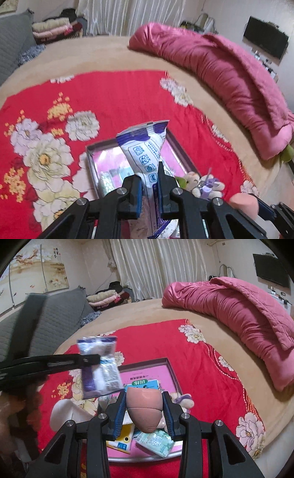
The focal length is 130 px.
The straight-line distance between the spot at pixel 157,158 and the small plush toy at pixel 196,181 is 18.5 cm.
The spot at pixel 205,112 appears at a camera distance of 51.6 cm.
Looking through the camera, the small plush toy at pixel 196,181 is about 23.7 cm away.
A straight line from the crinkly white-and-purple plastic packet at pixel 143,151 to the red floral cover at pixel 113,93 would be 40.4 cm long.
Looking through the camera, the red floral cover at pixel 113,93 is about 47.0 cm away.
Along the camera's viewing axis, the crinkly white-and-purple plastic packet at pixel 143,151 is 10.5 cm out.
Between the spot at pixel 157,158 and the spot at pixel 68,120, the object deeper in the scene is the spot at pixel 68,120.
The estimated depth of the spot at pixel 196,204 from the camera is 5.9 cm.
